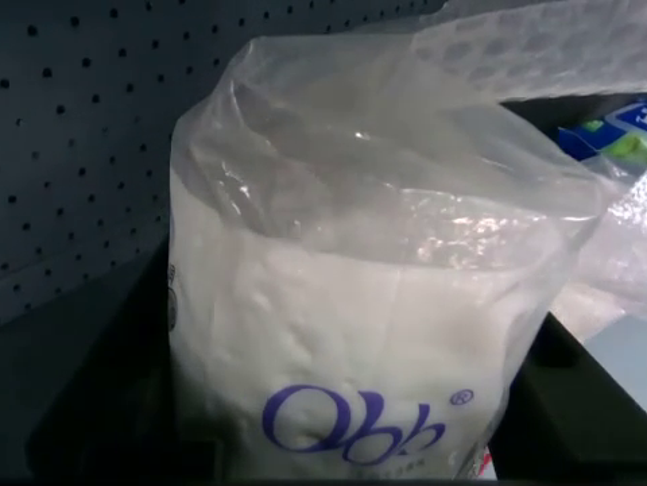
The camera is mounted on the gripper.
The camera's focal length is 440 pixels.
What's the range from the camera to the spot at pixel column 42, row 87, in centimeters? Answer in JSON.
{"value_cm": 26.5}
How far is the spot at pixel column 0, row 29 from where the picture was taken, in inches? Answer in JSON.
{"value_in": 9.3}
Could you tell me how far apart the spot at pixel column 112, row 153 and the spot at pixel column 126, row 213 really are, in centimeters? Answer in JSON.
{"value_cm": 6.0}
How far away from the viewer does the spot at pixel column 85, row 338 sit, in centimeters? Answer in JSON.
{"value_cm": 33.9}
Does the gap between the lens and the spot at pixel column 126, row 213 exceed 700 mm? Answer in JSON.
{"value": false}
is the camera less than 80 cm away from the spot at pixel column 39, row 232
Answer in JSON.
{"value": true}
